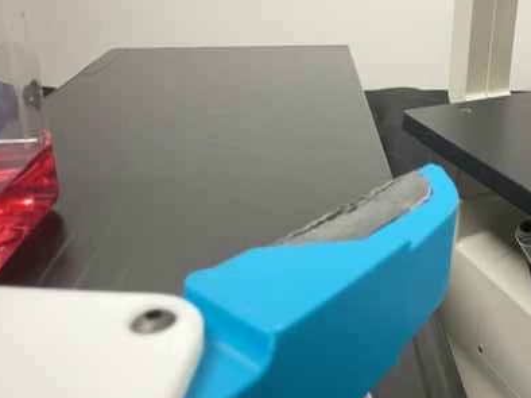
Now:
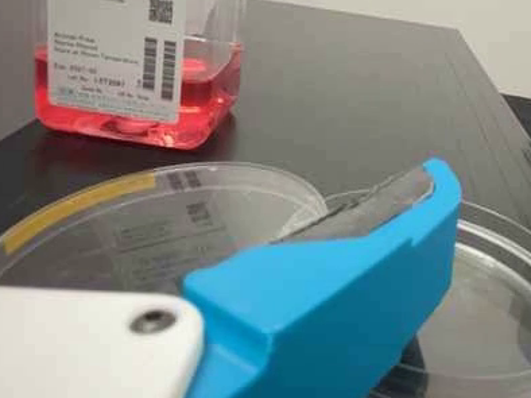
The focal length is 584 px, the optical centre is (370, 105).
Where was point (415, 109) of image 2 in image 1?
[267, 165]
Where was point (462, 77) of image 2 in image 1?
[334, 108]
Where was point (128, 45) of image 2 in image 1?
out of view
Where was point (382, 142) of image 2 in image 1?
[214, 220]
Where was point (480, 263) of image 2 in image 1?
hidden
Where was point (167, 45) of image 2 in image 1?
out of view
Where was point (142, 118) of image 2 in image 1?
out of view
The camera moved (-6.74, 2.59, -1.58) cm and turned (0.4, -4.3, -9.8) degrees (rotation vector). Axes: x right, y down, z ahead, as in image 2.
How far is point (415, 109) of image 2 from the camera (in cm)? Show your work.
In image 1: (267, 165)
Lens distortion: small
Corrected for the turn = (267, 165) rotated by (-0.4, 4.3, 9.8) degrees = (302, 154)
Disparity in x = 302 - 415 = -113 px
Pixels from centre = 302 - 370 = -68 px
Depth = (focal length * move right - pixels from centre * move ahead) / disparity = (584 * (-6.74) - (-68) * (-1.58)) / (-113) = (-3936.16 - 107.44) / (-113) = -4043.6 / (-113) = 35.8 cm
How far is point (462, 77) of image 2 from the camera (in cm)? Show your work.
In image 1: (334, 108)
Lens distortion: small
Corrected for the turn = (334, 108) rotated by (-0.4, 4.3, 9.8) degrees = (377, 110)
Disparity in x = 377 - 462 = -85 px
Pixels from centre = 377 - 370 = 7 px
Depth = (focal length * move right - pixels from centre * move ahead) / disparity = (584 * (-6.74) - 7 * (-1.58)) / (-85) = (-3936.16 - (-11.06)) / (-85) = -3925.1 / (-85) = 46.2 cm
